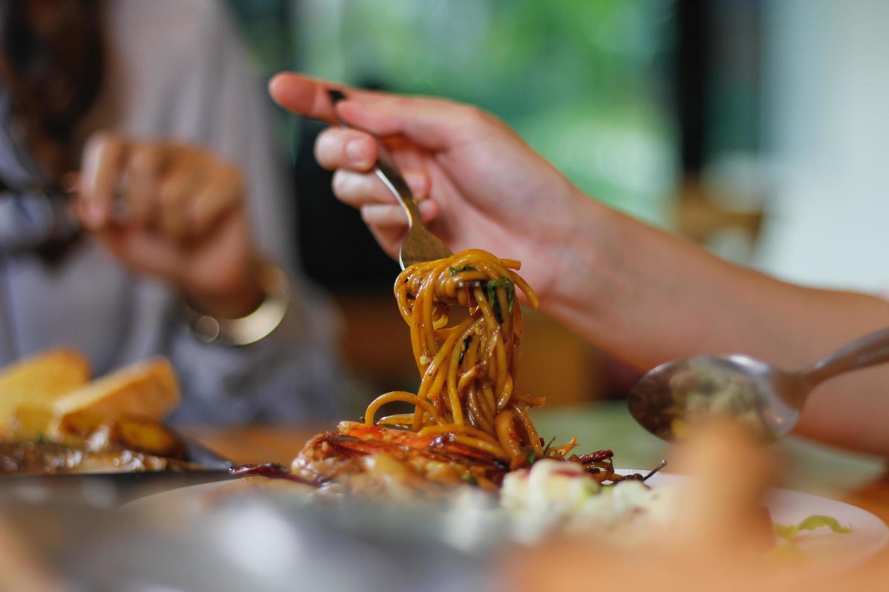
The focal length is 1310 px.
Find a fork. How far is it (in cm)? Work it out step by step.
Location: (397, 185)
Edges: (332, 89), (432, 259)
Span in the image = sqrt((432 - 332)^2 + (259 - 89)^2) = 197 px
Physical span: about 7.6 cm
Depth = focal length * physical span / span in the image = 1310 * 7.6 / 197 = 50.5 cm
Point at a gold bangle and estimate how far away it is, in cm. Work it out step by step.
Location: (249, 321)
Edges: (200, 339), (289, 291)
Span in the image = sqrt((289 - 200)^2 + (339 - 291)^2) = 101 px
Physical span: about 6.9 cm
Depth = focal length * physical span / span in the image = 1310 * 6.9 / 101 = 89.5 cm
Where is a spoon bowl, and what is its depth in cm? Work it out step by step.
Location: (716, 396)
Edges: (628, 396), (804, 394)
Span in the image = sqrt((804 - 628)^2 + (396 - 394)^2) = 176 px
Physical span: about 6.4 cm
Depth = focal length * physical span / span in the image = 1310 * 6.4 / 176 = 47.6 cm
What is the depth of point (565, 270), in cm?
56.4
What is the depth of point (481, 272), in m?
0.449
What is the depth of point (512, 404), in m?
0.460
